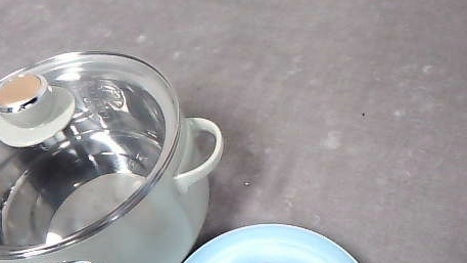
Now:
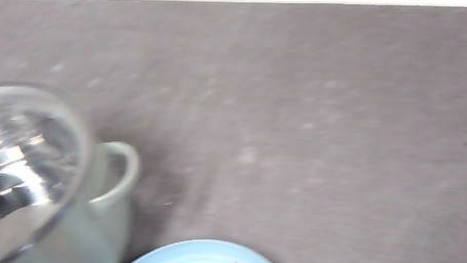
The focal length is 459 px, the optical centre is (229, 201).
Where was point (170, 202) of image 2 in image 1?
[248, 182]
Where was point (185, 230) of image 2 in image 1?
[263, 213]
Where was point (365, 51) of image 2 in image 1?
out of view
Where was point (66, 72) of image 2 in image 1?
[150, 43]
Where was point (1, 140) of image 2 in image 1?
[90, 107]
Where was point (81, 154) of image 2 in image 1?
[167, 127]
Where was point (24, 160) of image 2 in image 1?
[111, 128]
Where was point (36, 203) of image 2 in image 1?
[120, 171]
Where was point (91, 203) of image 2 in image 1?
[176, 179]
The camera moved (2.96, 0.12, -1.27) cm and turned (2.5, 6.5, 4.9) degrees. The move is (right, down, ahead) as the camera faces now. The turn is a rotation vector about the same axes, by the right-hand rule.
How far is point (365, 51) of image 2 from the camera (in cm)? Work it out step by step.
In image 1: out of view, so can't triangulate
Estimated depth ≈ 65.9 cm
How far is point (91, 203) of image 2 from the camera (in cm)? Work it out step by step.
In image 1: (176, 179)
Lens distortion: small
With the camera's turn undone = (176, 179) rotated by (-2.5, -6.5, -4.9) degrees = (122, 206)
Parallax in x = 122 - 91 = 31 px
Pixels from centre = 122 - 229 = -107 px
Depth = (focal length · move right - pixels from centre · move ahead) / parallax = (459 · 2.96 - (-107) · (-1.27)) / 31 = (1358.64 - 135.89) / 31 = 1222.75 / 31 = 39.4 cm
